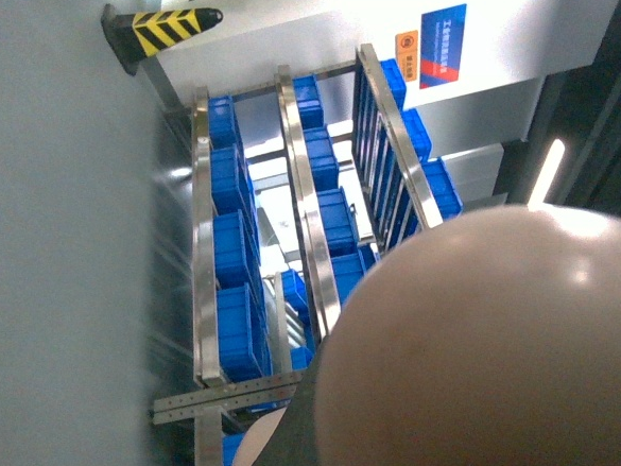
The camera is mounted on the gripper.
> Tell me how far into the scene the black-and-yellow cone seen at (x=158, y=32) sits, measured from the camera. Report lengths in inches. Number only.
101.0
> what depth is the spot at pixel (x=296, y=461) at
Report lengths in inches. Number only.
3.0
> Say how far the black-and-yellow cone seen at (x=158, y=32) is from the spot at pixel (x=609, y=419). Report lengths in inches. Number only.
115.6
> I want to know how far the spot at pixel (x=384, y=266) is from the camera. Report lengths in inches. Number only.
3.1
